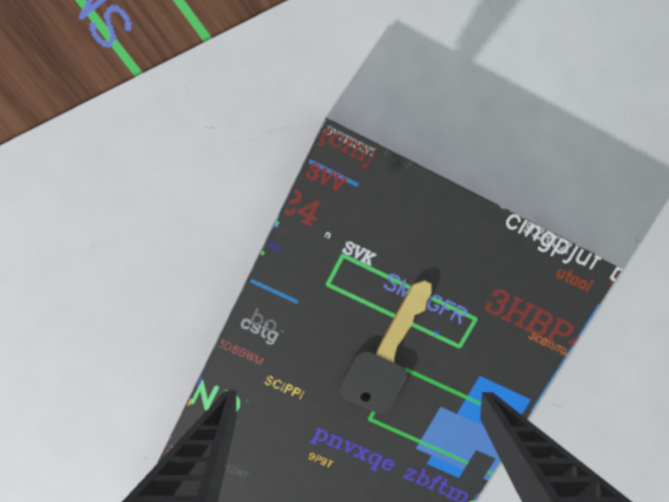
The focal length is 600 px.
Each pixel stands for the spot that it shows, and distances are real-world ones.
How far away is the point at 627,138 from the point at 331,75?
0.112m

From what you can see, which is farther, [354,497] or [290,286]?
[354,497]

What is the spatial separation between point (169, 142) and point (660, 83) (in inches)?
7.10

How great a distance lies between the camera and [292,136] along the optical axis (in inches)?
8.65

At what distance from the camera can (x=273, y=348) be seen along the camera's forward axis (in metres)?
0.221

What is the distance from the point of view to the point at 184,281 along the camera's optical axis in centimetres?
23.2

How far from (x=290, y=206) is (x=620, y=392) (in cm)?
15.8

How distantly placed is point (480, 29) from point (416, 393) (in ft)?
0.442

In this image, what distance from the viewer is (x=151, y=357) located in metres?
0.240

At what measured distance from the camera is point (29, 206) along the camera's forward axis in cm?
22.3

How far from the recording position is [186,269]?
0.231m

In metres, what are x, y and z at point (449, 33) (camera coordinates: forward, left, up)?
(0.213, -0.041, 0.077)

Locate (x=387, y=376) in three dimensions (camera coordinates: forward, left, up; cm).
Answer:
(22.2, -2.0, -4.6)

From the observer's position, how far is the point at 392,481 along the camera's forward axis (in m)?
0.237

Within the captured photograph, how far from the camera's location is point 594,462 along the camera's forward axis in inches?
10.18

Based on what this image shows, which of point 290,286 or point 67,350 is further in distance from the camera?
point 67,350
